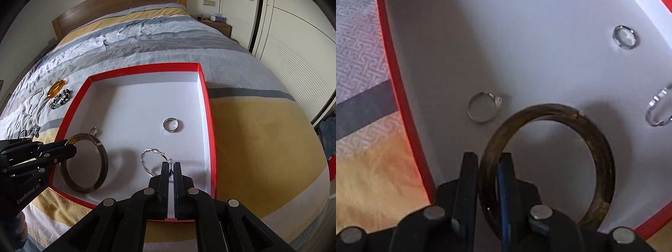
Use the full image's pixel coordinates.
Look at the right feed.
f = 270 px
**What's the minimum gripper opening that fits around the stone at x=485, y=106? Use a full sentence.**
Side to side, the width of the stone at x=485, y=106 is about 19mm.

